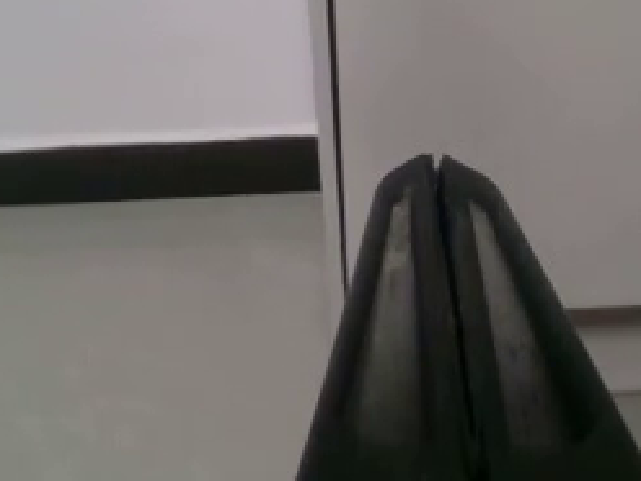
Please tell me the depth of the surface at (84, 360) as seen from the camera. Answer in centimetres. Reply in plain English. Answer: The surface at (84, 360) sits 63.8cm from the camera.
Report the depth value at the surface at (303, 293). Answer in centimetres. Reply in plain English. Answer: Along the camera's viewing axis, the surface at (303, 293) is 66.4cm out.
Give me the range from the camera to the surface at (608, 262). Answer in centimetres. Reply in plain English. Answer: From where the picture was taken, the surface at (608, 262) is about 47.9cm away.
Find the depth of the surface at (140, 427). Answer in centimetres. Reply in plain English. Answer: Relative to the camera, the surface at (140, 427) sits at a depth of 60.6cm.
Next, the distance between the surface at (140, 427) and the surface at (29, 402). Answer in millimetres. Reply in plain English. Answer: The vector from the surface at (140, 427) to the surface at (29, 402) has a length of 85mm.
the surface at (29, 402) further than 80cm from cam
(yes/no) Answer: No
